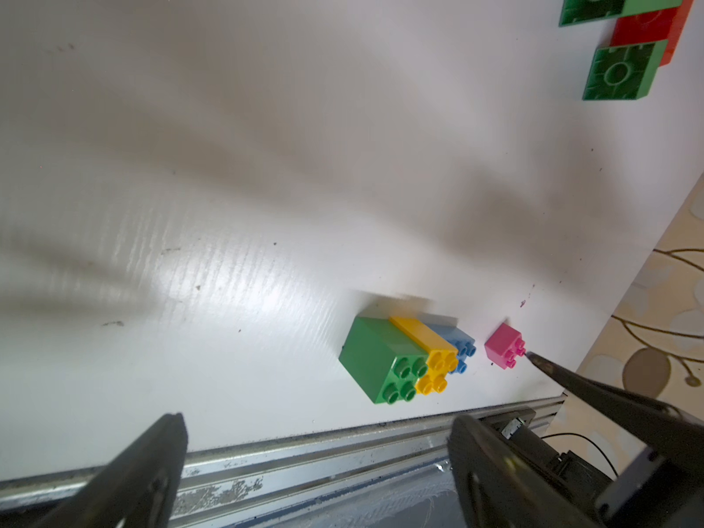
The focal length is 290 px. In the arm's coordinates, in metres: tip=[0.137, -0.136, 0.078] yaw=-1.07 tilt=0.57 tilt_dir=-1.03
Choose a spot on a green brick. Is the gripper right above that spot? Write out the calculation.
Green brick: at (382, 358)
Spot straight below the gripper: (246, 320)
Offset right in the image ≈ 0.065 m
Offset up in the image ≈ -0.031 m
Image right, in the arm's axes = (cos(yaw), sin(yaw)) = (cos(-1.07), sin(-1.07)) = (0.480, -0.877)
Image up, in the arm's axes = (-sin(yaw), cos(yaw)) = (0.877, 0.480)
Move = offset right × image right + offset up × image up = 0.065 × (0.480, -0.877) + (-0.031) × (0.877, 0.480) = (0.004, -0.072) m
Goal = tip + move = (0.137, -0.136) + (0.004, -0.072) = (0.141, -0.208) m
Distance to move = √(0.004² + (-0.072)²) = 0.072 m
Lined up (within 0.02 m)? 0.072 ≥ 0.02, so no
